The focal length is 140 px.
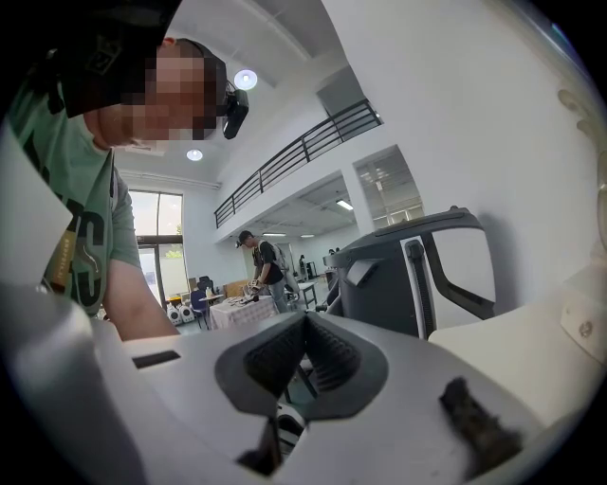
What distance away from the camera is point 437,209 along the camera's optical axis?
4.818ft

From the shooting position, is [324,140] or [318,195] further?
[318,195]

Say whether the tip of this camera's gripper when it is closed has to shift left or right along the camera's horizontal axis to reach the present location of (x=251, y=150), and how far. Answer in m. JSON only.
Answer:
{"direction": "left", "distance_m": 1.712}

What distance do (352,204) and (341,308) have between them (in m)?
1.929

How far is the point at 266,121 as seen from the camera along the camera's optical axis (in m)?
3.451

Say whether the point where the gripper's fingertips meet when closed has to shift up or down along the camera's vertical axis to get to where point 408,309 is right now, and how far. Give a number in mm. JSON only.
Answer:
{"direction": "down", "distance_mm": 172}

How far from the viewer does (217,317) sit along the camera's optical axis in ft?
4.723

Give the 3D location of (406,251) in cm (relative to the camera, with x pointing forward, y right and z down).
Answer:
(43.1, 33.6, 2.1)

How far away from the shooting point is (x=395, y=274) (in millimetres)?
449

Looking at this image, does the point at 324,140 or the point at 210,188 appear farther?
the point at 210,188

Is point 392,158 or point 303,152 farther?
point 303,152

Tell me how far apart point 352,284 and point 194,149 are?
570.1 cm

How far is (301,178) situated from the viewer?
2784 millimetres

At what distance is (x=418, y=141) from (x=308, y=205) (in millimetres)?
3130

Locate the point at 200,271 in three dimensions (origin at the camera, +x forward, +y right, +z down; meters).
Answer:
(4.047, -3.506, 0.862)

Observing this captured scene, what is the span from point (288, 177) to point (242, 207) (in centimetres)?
199.6

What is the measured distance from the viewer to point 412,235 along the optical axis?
0.426m

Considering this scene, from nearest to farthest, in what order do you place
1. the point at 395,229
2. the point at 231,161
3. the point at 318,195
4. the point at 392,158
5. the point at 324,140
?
the point at 395,229, the point at 392,158, the point at 324,140, the point at 318,195, the point at 231,161

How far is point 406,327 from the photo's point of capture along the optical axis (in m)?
0.414

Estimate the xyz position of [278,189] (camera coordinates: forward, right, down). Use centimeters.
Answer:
(316.2, -67.0, -128.2)

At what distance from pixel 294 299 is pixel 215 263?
10.821 feet

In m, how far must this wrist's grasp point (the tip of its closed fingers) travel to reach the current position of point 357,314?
0.545

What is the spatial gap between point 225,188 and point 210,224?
1.429 meters

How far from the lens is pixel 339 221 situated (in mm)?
5484

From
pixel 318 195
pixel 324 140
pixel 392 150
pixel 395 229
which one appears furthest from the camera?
pixel 318 195

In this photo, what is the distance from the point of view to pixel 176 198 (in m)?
3.934

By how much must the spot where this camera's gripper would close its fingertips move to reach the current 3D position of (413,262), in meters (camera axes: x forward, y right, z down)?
(0.312, 0.363, 0.007)
